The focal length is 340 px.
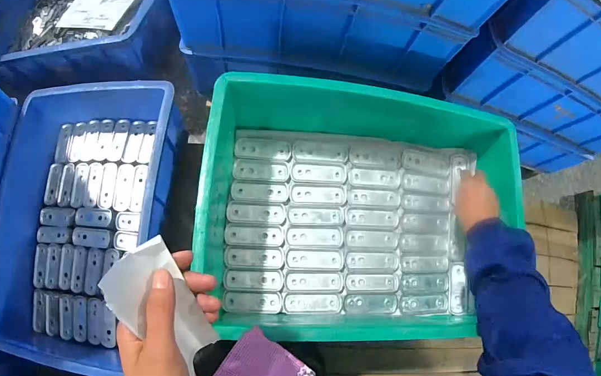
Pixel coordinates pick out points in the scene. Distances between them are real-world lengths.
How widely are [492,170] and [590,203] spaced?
0.76m

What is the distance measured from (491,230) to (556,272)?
2.109 ft

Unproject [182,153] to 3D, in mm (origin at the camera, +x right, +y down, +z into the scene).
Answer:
(-254, -81, 708)

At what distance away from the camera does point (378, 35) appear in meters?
0.54

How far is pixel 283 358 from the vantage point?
346mm

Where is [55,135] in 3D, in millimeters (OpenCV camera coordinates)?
(-590, -158, 670)

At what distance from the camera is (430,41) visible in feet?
1.70

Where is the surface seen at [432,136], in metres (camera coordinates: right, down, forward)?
(0.237, -0.102, 0.595)

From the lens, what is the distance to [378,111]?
0.54 m

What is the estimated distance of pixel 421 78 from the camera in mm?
657

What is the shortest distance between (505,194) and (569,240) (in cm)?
60.2

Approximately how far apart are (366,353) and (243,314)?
0.37 metres

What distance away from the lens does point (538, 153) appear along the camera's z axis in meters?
0.73

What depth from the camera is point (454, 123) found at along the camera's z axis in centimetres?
53.2

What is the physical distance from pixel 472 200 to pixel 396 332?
23.7 cm

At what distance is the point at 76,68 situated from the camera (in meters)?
0.71

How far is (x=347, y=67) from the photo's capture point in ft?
2.16
